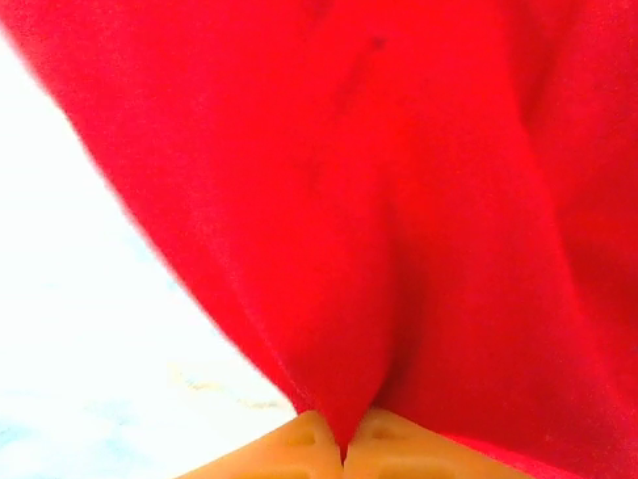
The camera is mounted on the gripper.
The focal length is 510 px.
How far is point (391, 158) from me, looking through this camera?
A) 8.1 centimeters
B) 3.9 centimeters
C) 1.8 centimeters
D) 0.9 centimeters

A) 8.1 centimeters

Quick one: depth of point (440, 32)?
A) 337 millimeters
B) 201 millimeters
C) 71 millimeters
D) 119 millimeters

C) 71 millimeters

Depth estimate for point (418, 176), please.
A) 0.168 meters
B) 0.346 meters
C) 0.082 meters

C) 0.082 meters

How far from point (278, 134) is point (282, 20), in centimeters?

1.7 centimeters

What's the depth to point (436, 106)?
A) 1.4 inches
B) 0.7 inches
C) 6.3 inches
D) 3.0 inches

D) 3.0 inches

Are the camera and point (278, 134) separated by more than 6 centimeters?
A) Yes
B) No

A) Yes

